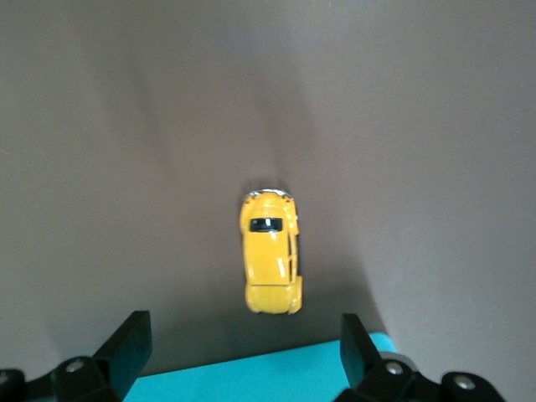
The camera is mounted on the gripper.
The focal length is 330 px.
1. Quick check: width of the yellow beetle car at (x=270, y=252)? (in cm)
4.4 centimetres.
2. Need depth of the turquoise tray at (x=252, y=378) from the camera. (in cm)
27.2 centimetres.
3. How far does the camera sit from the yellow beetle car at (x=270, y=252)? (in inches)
9.8 inches.
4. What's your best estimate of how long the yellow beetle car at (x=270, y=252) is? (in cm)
10.4 centimetres.
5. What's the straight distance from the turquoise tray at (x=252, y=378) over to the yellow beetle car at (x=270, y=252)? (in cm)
11.3 centimetres.
